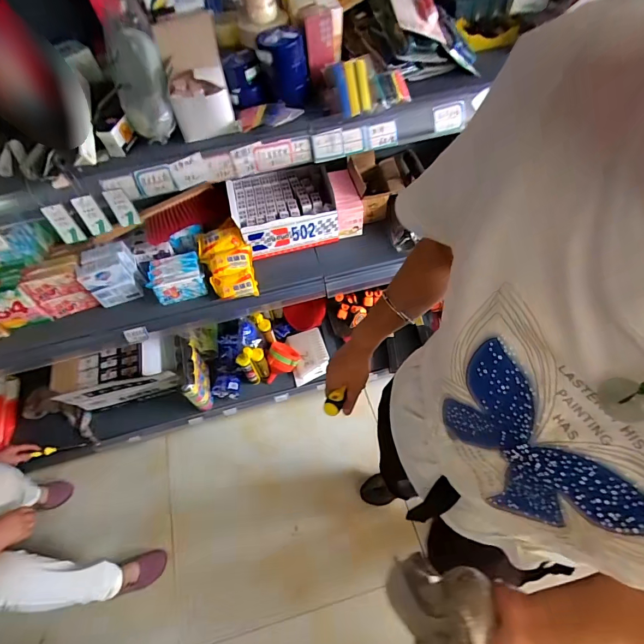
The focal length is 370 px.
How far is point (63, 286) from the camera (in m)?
0.863
